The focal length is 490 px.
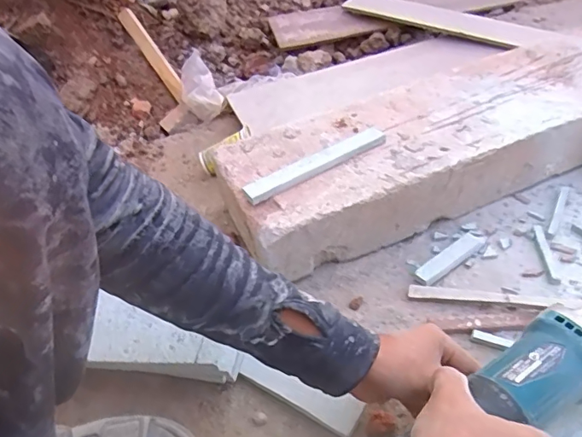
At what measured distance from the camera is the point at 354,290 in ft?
1.97

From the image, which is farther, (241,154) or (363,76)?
(363,76)

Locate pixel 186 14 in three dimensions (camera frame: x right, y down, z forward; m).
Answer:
(-0.218, -0.425, 1.029)

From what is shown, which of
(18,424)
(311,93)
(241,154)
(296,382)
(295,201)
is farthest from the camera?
(311,93)

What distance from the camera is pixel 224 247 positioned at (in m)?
0.38

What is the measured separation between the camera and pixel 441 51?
39.76 inches

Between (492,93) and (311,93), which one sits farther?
(311,93)

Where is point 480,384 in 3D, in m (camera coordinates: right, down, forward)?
(0.138, 0.120, 0.357)

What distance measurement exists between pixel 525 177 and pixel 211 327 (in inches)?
20.34

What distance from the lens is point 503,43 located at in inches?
38.21

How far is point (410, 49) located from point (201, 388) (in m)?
0.81

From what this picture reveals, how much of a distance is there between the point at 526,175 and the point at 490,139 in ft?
0.33

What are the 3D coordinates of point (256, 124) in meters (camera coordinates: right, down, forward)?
(-0.060, -0.164, 0.860)

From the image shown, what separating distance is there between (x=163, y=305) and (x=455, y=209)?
0.44m

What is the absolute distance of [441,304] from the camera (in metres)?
0.57

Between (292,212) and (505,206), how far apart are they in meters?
0.32

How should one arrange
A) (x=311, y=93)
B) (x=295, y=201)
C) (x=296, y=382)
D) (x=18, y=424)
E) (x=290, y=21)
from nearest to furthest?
(x=18, y=424), (x=296, y=382), (x=295, y=201), (x=311, y=93), (x=290, y=21)

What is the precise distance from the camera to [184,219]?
0.36 meters

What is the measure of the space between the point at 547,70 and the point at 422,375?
22.33 inches

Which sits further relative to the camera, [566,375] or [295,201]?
[295,201]

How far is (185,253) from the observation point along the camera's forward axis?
1.169 feet

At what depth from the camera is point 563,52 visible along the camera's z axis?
77.3cm

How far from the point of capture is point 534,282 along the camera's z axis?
59.0cm
